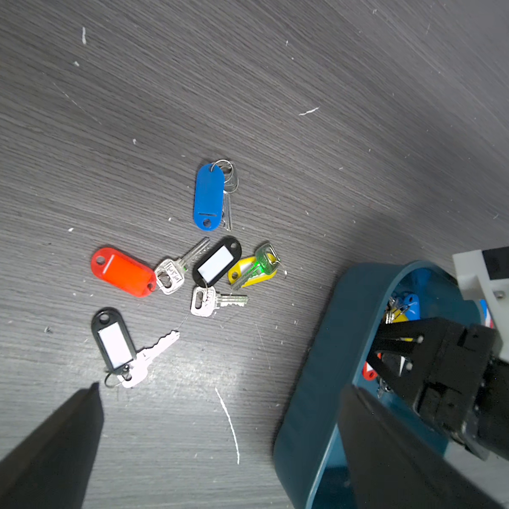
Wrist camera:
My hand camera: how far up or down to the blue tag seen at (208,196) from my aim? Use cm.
2.0cm up

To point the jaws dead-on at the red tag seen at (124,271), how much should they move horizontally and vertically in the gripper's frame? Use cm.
6.5cm left; 2.1cm down

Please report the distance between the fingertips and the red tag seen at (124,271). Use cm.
roughly 13.4cm

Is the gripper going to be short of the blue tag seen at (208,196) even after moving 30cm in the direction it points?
no

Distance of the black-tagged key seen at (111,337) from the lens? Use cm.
roughly 20.8cm

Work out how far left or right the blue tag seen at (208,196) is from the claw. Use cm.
0.4cm left

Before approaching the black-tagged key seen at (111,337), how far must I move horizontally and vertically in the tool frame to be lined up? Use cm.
7.5cm left; 6.2cm down

